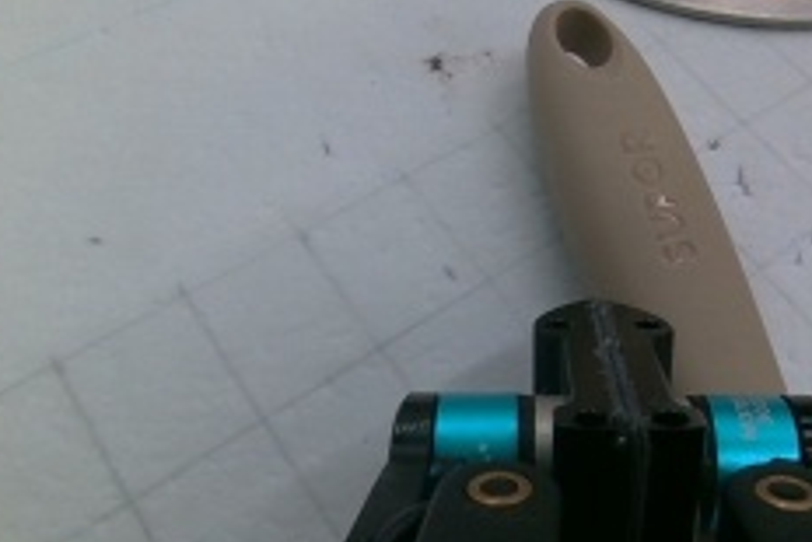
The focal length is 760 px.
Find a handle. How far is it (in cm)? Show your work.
Pixel: (649, 236)
Edges: (565, 240), (704, 182)
Size in pixels = √((704 − 565)² + (240 − 182)²) = 151 px
True size ≈ 2.0 cm
Depth = focal length × true size ÷ size in pixels = 760 × 2.0 ÷ 151 = 10.1 cm
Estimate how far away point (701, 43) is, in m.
0.15
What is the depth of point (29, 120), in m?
0.13
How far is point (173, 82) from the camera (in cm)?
13.3
